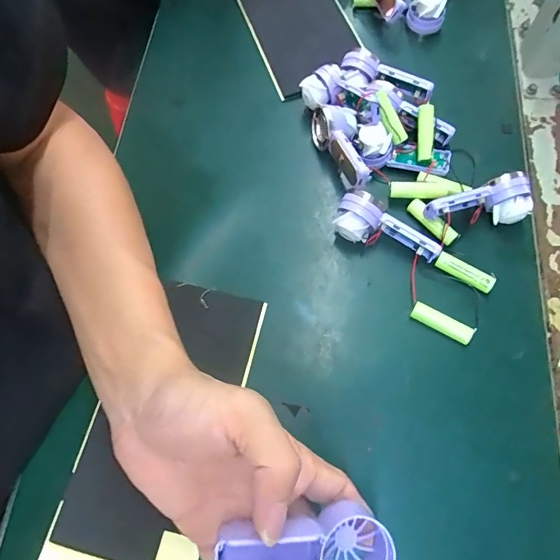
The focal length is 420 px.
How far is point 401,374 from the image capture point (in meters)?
0.338

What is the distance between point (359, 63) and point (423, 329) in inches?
10.55

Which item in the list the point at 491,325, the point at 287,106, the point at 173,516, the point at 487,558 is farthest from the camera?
the point at 287,106

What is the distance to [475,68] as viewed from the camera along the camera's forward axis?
1.499ft

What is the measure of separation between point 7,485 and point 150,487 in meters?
0.157

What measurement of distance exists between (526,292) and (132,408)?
31.6 centimetres

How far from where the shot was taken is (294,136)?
429 millimetres

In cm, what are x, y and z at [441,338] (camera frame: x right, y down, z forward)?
(13.5, 4.9, 34.2)

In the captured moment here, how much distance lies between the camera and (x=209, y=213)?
0.391 metres

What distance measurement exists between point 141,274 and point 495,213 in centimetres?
29.6

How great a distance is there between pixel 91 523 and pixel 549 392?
13.94 inches

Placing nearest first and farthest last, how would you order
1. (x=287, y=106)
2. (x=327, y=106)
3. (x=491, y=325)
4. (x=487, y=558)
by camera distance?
(x=487, y=558), (x=491, y=325), (x=327, y=106), (x=287, y=106)

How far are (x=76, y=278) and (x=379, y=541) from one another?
0.250 m

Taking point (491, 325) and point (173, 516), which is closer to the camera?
point (173, 516)

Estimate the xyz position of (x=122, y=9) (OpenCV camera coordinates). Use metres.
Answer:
(-0.221, -0.382, 0.592)

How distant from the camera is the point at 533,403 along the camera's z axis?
0.318 meters

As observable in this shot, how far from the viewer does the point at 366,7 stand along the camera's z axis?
483 mm

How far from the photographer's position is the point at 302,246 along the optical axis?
0.378 metres

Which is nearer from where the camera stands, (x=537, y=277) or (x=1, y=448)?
(x=1, y=448)

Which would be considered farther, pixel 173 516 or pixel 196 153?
pixel 196 153

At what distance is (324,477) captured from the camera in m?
0.241

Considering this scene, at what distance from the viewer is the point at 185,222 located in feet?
1.275

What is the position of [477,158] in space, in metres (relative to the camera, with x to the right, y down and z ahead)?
(0.197, -0.122, 0.403)
